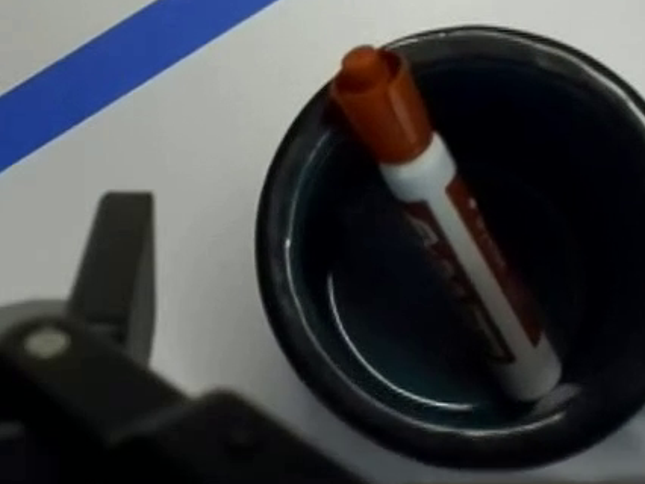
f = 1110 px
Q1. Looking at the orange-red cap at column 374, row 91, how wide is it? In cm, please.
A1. 1.7 centimetres

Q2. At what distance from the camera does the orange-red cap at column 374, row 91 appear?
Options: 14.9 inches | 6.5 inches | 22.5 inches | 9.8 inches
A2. 9.8 inches

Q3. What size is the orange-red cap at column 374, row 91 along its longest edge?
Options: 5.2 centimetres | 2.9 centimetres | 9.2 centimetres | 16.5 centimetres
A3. 2.9 centimetres

